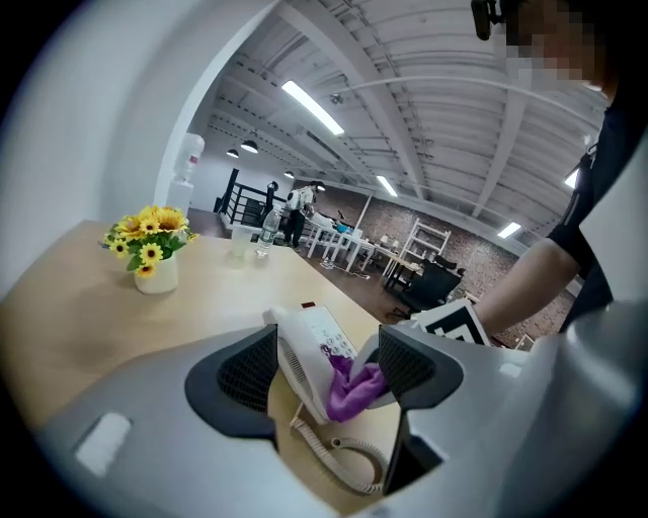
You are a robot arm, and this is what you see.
Find the distance between the spot at (367, 281) and the camera. I need it in meters. Roughly is fine.
3.4m
Find the distance between the spot at (329, 296) and the camera. I need it in meters. Roughly is fine.
0.6m
Find the distance between the spot at (413, 303) and the camera. I need it in meters. Roughly is fine.
1.8m
Find the distance between the spot at (224, 153) and the camera. I need it in meters. Roughly is fine.
4.0m
Find the distance between the spot at (377, 171) and the camera. I need it in meters. Roughly is fine.
4.2m
Find the distance between the spot at (394, 159) and the camera. I need it in meters. Roughly is fine.
3.1m
